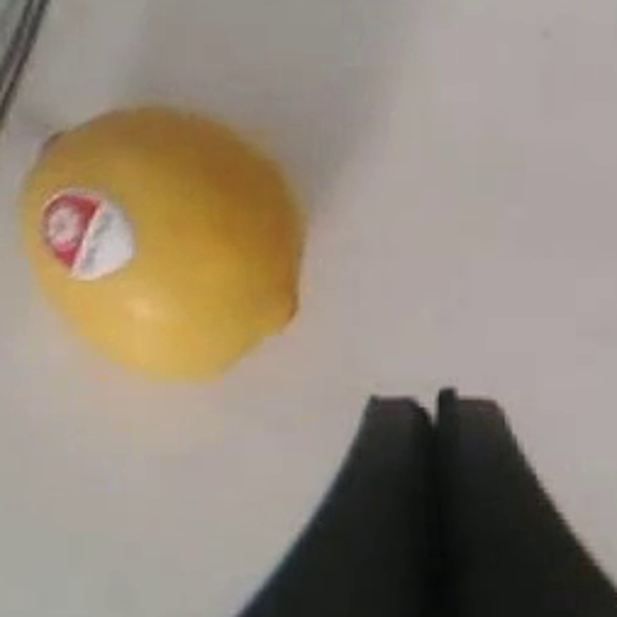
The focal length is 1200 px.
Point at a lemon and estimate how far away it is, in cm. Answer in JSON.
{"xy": [164, 247], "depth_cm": 24.4}
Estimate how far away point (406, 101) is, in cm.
33.4
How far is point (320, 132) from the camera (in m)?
0.325
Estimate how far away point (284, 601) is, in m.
0.080
